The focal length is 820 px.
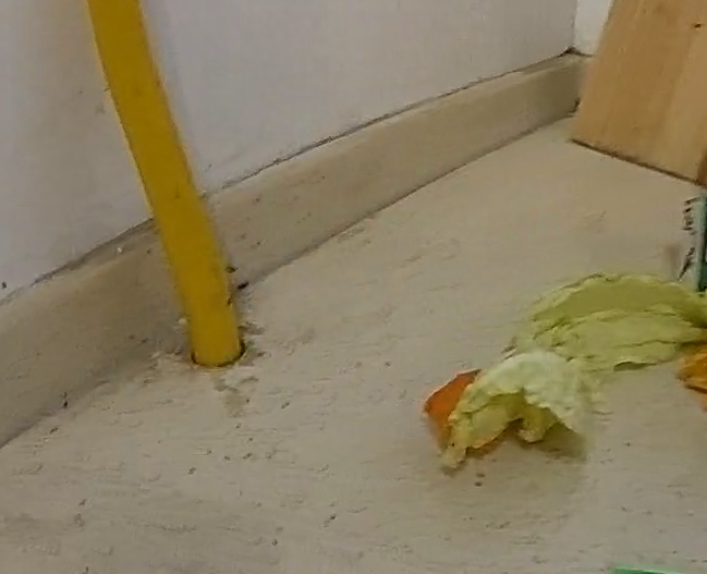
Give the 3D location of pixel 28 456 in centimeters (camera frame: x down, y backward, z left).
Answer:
(5.1, -25.2, 11.0)

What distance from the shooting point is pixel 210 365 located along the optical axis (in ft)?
0.952

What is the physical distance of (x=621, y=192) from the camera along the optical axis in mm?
424

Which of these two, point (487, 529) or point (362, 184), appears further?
point (362, 184)

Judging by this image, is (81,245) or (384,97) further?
(384,97)

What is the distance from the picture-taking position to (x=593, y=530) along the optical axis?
0.209 metres

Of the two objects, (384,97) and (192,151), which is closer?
(192,151)

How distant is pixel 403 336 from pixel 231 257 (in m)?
0.083

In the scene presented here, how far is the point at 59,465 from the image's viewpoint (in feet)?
0.814

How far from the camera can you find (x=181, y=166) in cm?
27.4

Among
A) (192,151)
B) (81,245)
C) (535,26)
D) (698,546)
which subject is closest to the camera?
(698,546)

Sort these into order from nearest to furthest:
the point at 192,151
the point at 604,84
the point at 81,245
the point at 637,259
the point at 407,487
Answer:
the point at 407,487 → the point at 81,245 → the point at 192,151 → the point at 637,259 → the point at 604,84

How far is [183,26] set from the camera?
0.971 ft

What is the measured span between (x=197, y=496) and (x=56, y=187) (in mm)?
121

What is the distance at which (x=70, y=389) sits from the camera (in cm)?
27.6

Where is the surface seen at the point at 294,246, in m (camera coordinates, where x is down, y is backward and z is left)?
(-0.018, -0.361, 0.026)

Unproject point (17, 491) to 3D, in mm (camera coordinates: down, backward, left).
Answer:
(60, -238, 109)

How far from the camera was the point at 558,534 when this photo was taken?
0.208 meters

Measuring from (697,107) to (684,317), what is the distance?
0.192 metres

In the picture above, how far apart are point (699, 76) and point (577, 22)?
6.17 inches

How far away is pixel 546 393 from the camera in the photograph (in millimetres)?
214

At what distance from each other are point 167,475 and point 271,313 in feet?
0.316

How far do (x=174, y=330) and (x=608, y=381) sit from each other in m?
0.162
